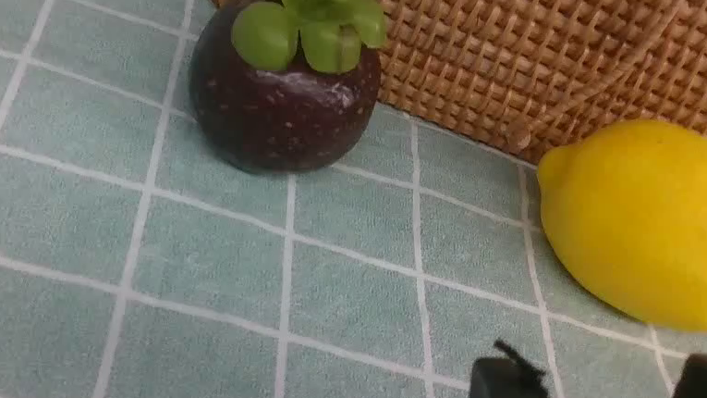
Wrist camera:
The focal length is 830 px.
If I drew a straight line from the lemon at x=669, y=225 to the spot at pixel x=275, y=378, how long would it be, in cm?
13.8 centimetres
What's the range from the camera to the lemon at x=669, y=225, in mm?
280 millimetres
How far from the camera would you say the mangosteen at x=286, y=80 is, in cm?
25.0 centimetres
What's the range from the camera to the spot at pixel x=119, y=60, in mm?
292 millimetres
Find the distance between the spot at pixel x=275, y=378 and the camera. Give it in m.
0.233 metres
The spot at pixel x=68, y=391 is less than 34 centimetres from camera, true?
yes
